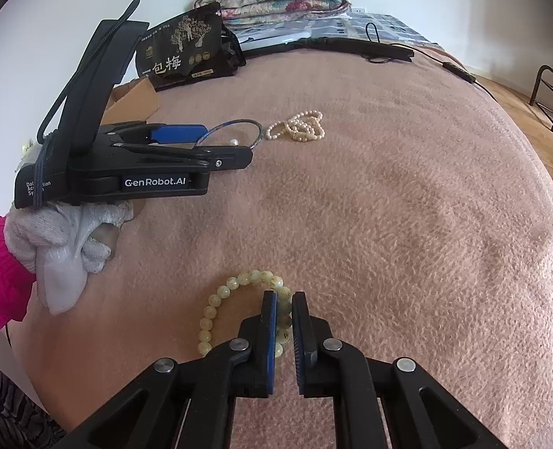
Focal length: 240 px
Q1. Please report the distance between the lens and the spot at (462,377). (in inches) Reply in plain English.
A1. Measured from the camera, the spot at (462,377) is 3.2in away.

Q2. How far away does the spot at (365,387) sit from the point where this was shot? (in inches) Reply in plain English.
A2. The spot at (365,387) is at a depth of 2.0in.

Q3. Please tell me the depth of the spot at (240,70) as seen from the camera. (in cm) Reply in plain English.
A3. Measured from the camera, the spot at (240,70) is 37.4cm away.

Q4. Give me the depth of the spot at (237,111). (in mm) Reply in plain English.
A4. The distance between the lens and the spot at (237,111) is 263mm.

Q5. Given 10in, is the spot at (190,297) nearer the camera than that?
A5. yes

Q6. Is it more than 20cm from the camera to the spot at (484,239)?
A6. no

